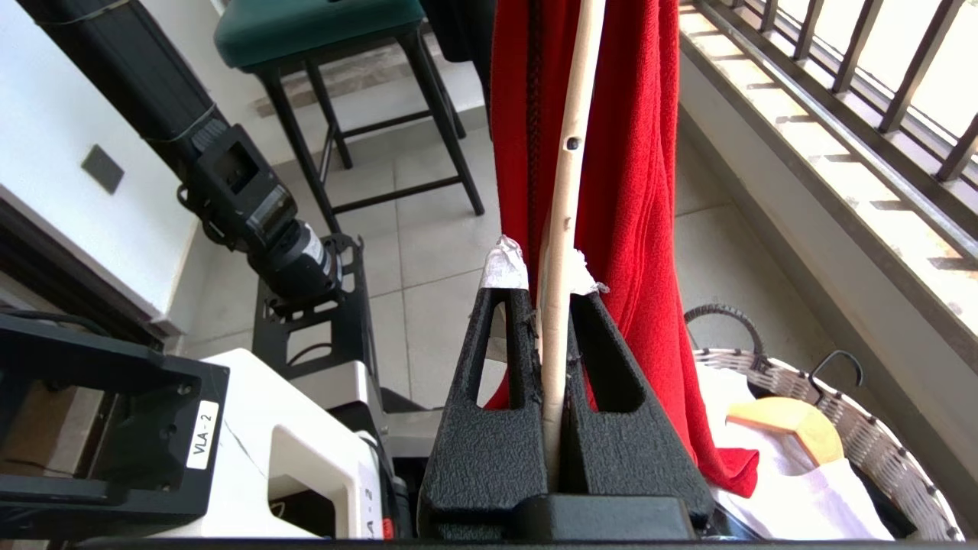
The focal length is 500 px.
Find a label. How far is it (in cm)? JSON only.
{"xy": [205, 426], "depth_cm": 28.0}
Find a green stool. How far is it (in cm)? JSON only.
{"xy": [273, 33], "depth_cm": 93.9}
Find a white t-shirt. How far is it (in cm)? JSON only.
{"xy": [810, 505], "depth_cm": 51.0}
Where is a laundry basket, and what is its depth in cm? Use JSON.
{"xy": [877, 453], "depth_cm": 54.6}
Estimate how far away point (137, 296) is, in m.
1.18
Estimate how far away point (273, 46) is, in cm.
95.4
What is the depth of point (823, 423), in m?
0.55
